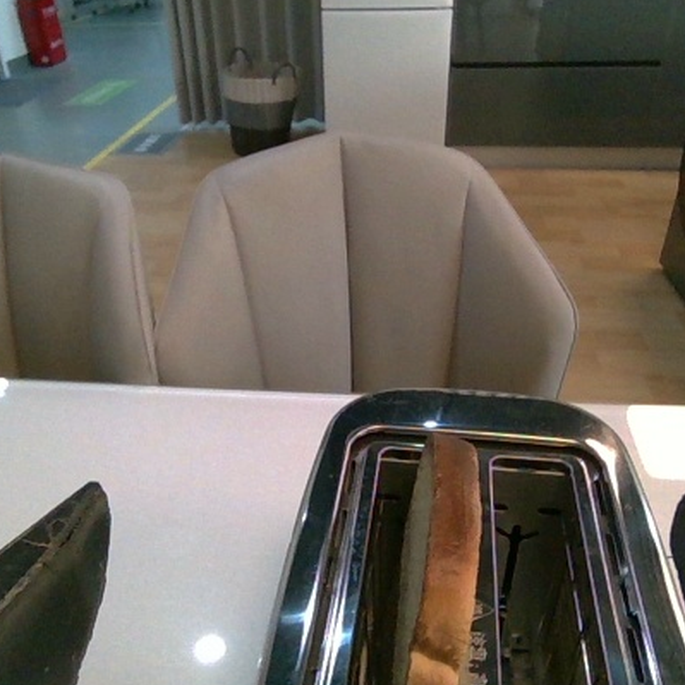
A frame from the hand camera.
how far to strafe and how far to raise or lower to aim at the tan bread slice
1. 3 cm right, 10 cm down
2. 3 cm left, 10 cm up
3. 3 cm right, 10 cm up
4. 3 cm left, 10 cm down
1
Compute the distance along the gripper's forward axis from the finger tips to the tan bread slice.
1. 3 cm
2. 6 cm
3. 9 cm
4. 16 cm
3
